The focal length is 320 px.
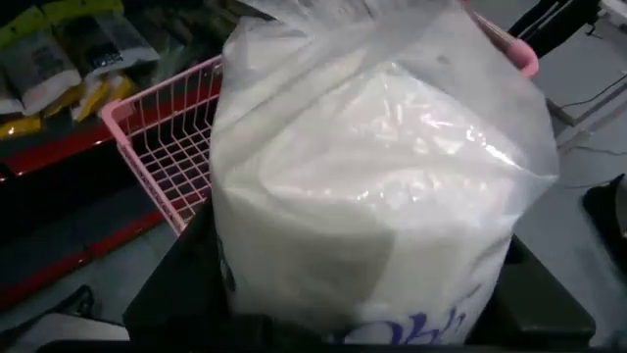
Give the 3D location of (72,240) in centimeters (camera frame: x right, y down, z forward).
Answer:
(-70.8, 19.3, 94.6)

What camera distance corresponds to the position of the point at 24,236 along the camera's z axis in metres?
0.901

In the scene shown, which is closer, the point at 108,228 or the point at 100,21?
the point at 100,21

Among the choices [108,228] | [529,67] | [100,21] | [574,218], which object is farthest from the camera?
[574,218]

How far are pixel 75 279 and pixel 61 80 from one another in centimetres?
61.9

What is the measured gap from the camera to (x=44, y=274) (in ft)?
2.944

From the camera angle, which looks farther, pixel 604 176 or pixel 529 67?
pixel 604 176

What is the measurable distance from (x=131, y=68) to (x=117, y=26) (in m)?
0.094

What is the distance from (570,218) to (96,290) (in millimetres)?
2012

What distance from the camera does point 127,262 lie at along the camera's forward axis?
100.6 cm

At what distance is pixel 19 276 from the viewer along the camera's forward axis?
2.885 feet

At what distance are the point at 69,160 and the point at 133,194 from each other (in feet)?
1.223

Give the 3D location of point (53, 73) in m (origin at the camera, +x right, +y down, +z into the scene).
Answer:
(-0.513, -0.204, 0.633)

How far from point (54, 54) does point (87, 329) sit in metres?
0.608

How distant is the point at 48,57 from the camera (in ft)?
2.095

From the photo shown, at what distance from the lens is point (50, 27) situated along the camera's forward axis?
66.8 cm

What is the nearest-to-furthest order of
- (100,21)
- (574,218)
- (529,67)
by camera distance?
(529,67), (100,21), (574,218)

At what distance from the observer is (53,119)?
68.0 cm

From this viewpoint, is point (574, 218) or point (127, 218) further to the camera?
point (574, 218)

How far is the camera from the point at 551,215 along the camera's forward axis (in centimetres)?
153.5

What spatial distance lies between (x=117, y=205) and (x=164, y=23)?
1.904ft

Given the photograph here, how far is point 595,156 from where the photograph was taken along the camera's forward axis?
6.028 feet

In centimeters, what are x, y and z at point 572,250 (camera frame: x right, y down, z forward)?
(120.6, 34.6, 147.1)
